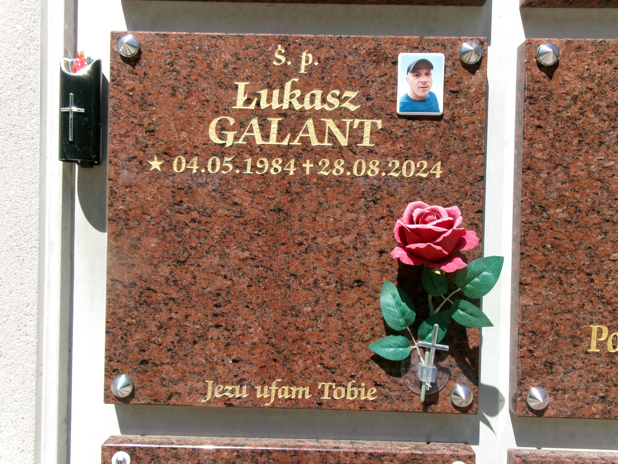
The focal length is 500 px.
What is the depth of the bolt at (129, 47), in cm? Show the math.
Edge pixels: (128, 33), (128, 57)
True size ≈ 3.1 cm
Apparent size = 57 - 33 = 24 px
Depth = focal length * true size / apparent size = 500 * 3.1 / 24 = 64.6 cm
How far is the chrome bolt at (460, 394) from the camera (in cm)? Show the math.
Edge pixels: (450, 395), (473, 395)
True size ≈ 3.0 cm
Apparent size = 473 - 450 = 23 px
Depth = focal length * true size / apparent size = 500 * 3.0 / 23 = 65.2 cm
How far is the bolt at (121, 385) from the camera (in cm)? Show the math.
Edge pixels: (122, 374), (122, 397)
True size ≈ 3.1 cm
Apparent size = 397 - 374 = 23 px
Depth = focal length * true size / apparent size = 500 * 3.1 / 23 = 67.4 cm
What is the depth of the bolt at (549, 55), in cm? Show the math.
Edge pixels: (548, 42), (548, 66)
True size ≈ 3.1 cm
Apparent size = 66 - 42 = 24 px
Depth = focal length * true size / apparent size = 500 * 3.1 / 24 = 64.6 cm
